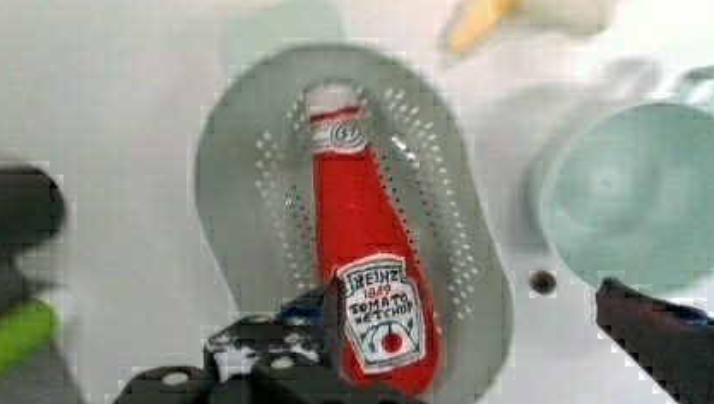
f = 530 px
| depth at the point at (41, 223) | 34.1 cm |
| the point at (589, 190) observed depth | 37.4 cm |
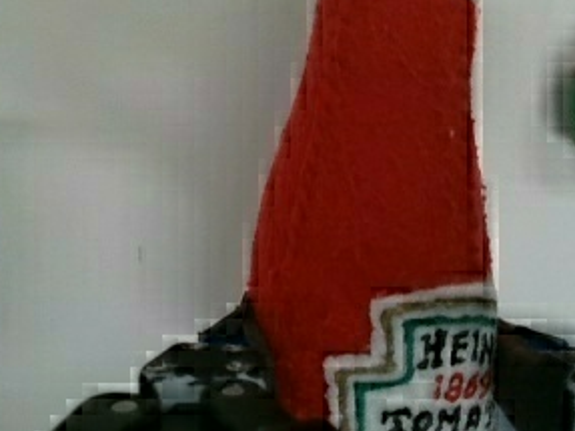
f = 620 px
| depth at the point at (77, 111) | 22.3 cm |
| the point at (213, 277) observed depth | 22.6 cm |
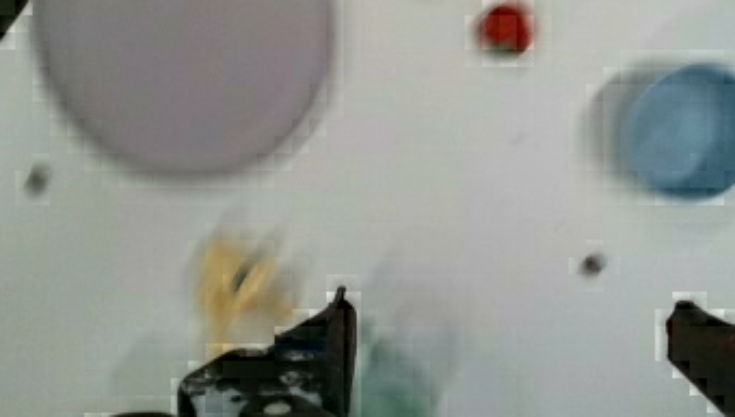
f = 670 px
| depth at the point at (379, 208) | 57.3 cm |
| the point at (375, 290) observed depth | 56.6 cm |
